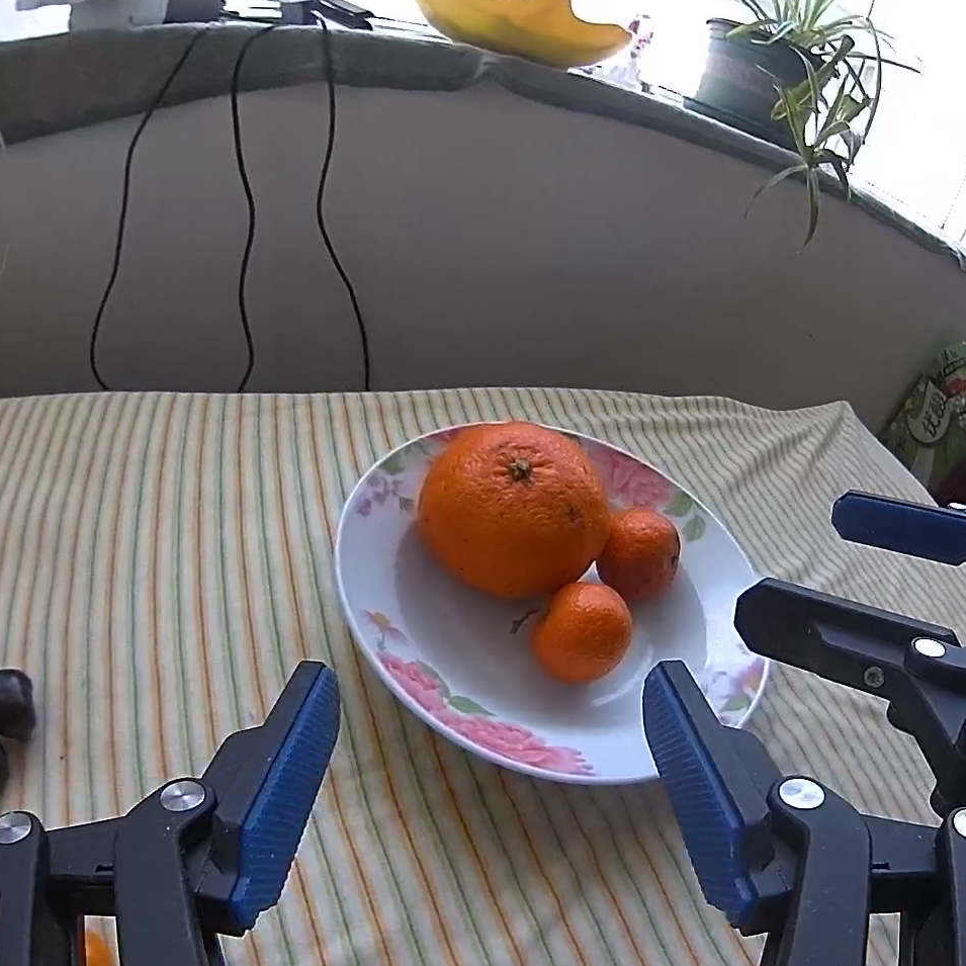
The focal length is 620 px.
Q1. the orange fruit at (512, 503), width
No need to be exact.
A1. 7 centimetres

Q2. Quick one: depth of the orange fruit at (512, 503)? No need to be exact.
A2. 22 centimetres

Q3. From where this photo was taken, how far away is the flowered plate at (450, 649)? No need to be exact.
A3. 23 centimetres

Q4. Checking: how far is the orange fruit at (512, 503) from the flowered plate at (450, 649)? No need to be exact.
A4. 6 centimetres

